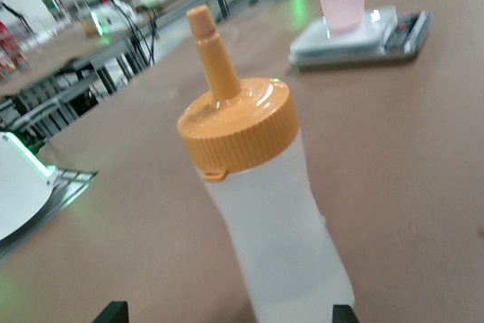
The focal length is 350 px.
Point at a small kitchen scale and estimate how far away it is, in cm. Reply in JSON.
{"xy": [389, 36], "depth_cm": 52.4}
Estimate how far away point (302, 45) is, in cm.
56.2
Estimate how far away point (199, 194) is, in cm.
39.0
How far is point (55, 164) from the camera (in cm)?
58.7
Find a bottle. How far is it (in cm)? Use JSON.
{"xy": [239, 130], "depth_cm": 13.6}
